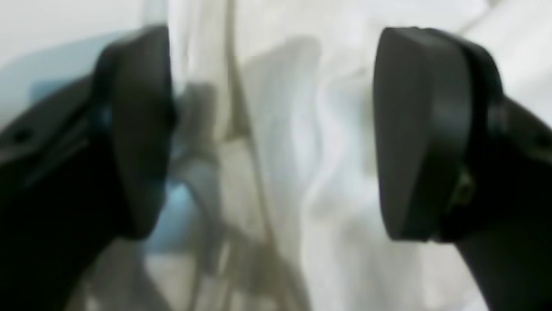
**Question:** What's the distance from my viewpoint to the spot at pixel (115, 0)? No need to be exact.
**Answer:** about 11 cm

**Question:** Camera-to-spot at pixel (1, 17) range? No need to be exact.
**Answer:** about 10 cm

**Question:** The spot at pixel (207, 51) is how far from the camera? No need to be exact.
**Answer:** about 12 cm

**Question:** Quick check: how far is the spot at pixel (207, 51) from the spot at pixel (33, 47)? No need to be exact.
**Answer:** about 4 cm

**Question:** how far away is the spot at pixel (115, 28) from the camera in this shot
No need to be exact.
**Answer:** about 11 cm

